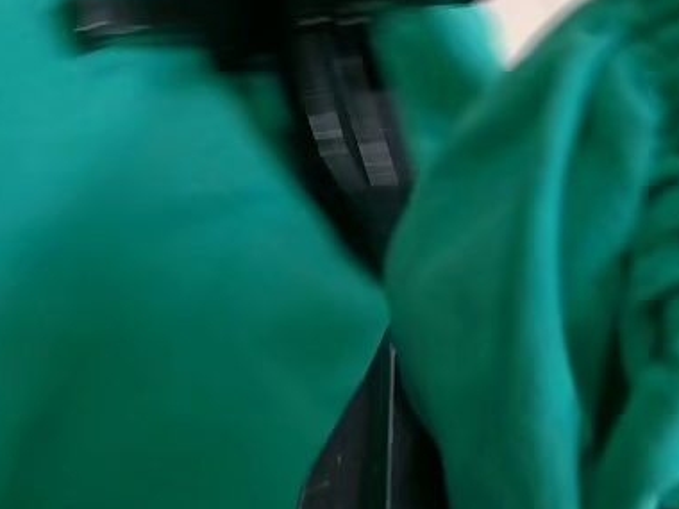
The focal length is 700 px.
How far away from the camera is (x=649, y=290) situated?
0.189ft

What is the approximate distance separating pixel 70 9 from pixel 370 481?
164mm

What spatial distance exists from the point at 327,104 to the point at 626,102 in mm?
120

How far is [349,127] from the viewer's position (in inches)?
6.91

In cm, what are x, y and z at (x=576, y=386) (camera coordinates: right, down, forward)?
(2.1, 1.1, 5.9)

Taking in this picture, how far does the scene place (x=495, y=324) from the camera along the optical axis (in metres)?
0.059

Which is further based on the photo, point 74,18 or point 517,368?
point 74,18

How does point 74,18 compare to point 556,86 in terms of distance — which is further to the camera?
point 74,18

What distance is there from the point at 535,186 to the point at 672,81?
1.7cm

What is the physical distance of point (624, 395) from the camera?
2.30 inches

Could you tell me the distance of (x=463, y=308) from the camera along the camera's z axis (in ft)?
0.206

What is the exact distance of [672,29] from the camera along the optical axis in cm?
6.3

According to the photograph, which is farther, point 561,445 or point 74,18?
point 74,18

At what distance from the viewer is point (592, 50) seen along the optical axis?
64 mm

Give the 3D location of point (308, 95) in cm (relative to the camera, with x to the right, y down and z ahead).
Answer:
(-0.7, -3.9, 17.6)

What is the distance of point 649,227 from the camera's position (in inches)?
2.34

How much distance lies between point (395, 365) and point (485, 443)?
1.6 cm

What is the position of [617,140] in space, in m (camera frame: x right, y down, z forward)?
(0.025, -0.010, 0.061)

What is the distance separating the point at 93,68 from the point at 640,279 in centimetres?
16.0

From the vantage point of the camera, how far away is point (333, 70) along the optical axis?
17.8 centimetres

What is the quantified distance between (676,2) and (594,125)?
15 mm
